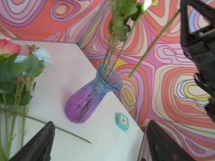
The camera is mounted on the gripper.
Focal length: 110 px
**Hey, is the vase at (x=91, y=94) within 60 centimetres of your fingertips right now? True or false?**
true

